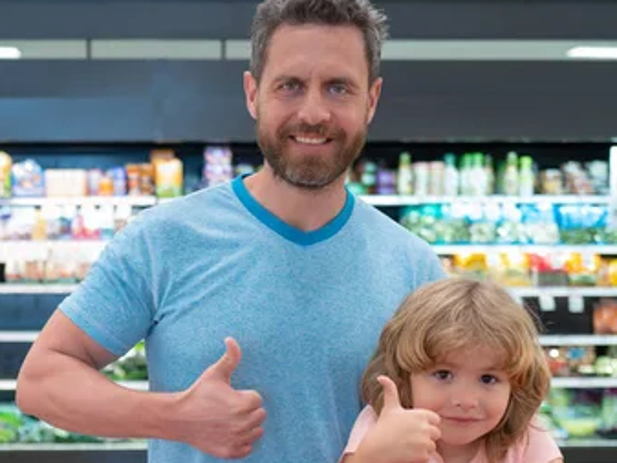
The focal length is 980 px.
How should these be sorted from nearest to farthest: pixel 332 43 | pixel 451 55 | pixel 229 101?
pixel 332 43, pixel 229 101, pixel 451 55

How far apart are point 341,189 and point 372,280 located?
0.56 feet

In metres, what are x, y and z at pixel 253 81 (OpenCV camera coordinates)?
(-0.09, -0.26, 1.69)

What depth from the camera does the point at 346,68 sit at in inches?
61.9

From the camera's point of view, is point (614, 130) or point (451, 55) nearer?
point (614, 130)

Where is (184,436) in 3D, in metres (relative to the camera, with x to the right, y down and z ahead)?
(-0.19, 0.31, 1.46)

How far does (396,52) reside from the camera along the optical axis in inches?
548

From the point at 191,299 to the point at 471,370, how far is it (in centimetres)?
48

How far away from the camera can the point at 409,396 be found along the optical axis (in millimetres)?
1508

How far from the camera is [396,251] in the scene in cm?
177

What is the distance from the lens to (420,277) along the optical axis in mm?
1785

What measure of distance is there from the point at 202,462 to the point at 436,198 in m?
3.61

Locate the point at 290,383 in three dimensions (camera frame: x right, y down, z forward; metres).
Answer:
(-0.03, 0.25, 1.60)

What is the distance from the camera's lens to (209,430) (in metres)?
1.43

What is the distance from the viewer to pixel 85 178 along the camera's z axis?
199 inches

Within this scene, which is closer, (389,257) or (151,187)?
(389,257)

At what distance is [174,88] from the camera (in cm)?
485

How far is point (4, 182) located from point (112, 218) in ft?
1.88

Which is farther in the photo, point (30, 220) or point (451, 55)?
point (451, 55)

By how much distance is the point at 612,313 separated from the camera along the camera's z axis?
208 inches

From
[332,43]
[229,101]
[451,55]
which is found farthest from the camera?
[451,55]

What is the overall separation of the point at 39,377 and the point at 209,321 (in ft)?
0.96

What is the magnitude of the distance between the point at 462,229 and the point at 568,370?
0.94 metres
